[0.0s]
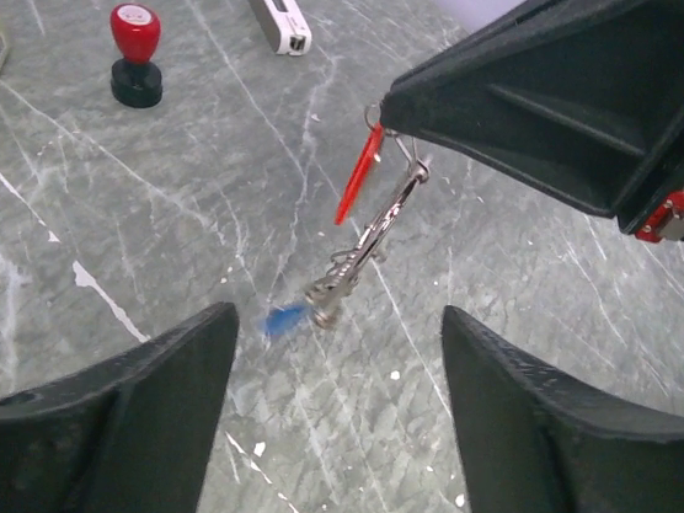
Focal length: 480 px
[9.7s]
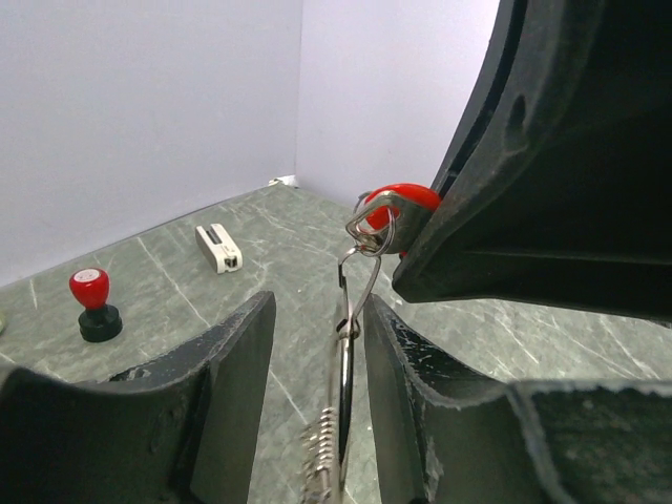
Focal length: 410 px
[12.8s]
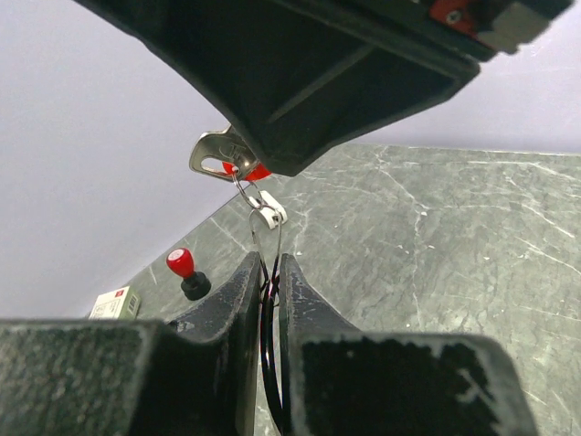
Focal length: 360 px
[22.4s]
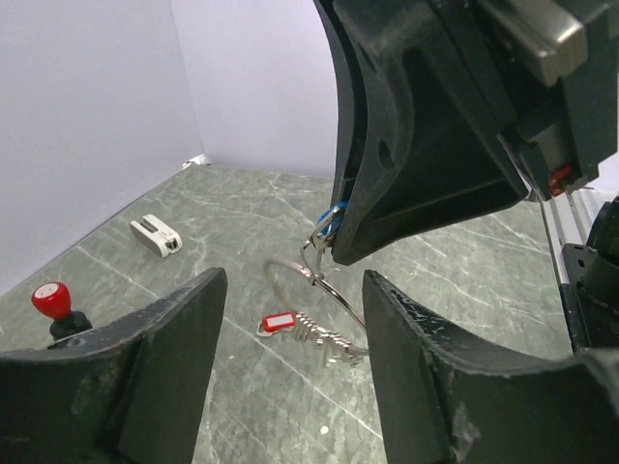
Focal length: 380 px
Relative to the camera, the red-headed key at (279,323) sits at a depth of 448 millimetres.
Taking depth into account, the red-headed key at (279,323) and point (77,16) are 559 millimetres apart.
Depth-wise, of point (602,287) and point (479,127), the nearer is point (479,127).
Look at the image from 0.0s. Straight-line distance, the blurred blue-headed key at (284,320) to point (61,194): 185 millimetres.
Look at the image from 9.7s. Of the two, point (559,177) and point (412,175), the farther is point (412,175).
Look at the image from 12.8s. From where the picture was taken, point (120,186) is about 614 millimetres away.
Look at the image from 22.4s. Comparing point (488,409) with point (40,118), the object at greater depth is point (40,118).
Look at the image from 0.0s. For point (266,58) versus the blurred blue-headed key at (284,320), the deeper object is point (266,58).
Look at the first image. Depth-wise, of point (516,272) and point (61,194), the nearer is point (61,194).
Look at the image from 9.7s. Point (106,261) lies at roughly 567 millimetres from the camera.
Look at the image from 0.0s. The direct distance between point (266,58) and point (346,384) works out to 350 millimetres.
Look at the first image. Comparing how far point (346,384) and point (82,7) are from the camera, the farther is point (82,7).
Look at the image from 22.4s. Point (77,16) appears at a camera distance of 576 millimetres.
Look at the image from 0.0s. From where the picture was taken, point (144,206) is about 369 millimetres away.
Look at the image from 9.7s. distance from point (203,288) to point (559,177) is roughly 510 millimetres
